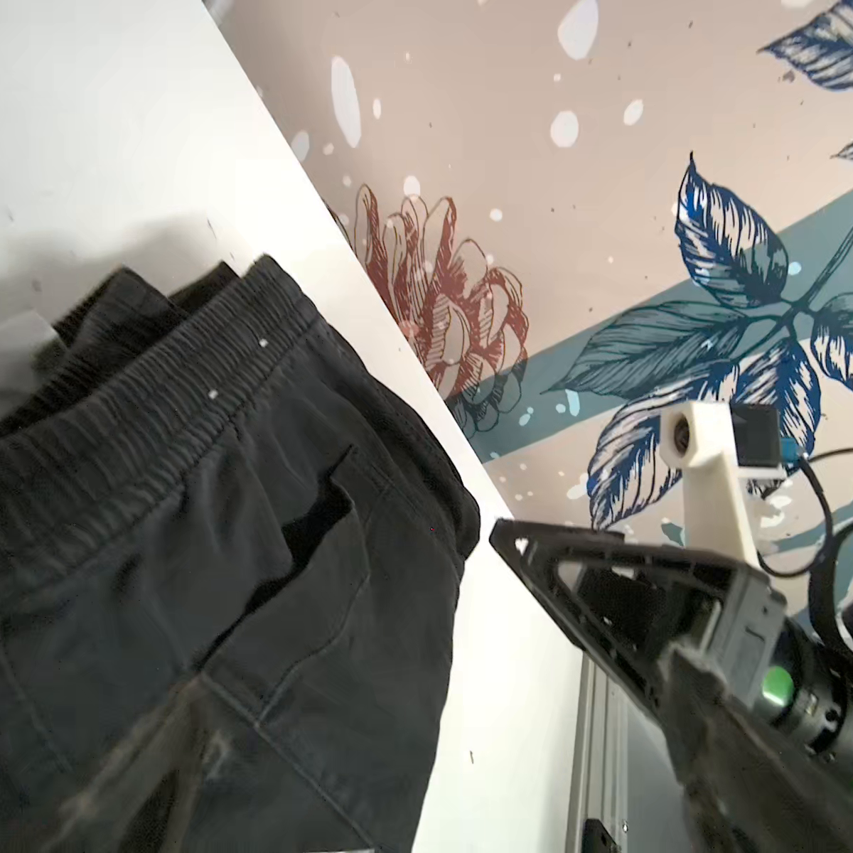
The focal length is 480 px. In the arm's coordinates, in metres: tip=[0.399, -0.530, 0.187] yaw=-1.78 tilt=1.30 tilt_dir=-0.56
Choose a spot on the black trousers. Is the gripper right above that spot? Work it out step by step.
Black trousers: pixel (248, 510)
Where the gripper would land: (88, 747)
Gap right in the image: about 0.013 m
Gap up in the image: about 0.080 m
Image right, in the arm's axes = (cos(yaw), sin(yaw)) = (cos(-1.78), sin(-1.78)) = (-0.208, -0.978)
Image up, in the arm's axes = (-sin(yaw), cos(yaw)) = (0.978, -0.208)
Move = gap right * image right + gap up * image up = 0.013 * (-0.208, -0.978) + 0.080 * (0.978, -0.208) = (0.076, -0.029) m
Goal = tip + move = (0.399, -0.530) + (0.076, -0.029) = (0.475, -0.559) m
Distance to move = sqrt(0.076^2 + (-0.029)^2) = 0.081 m
Lined up (within 0.02 m)? 0.081 >= 0.02, so no
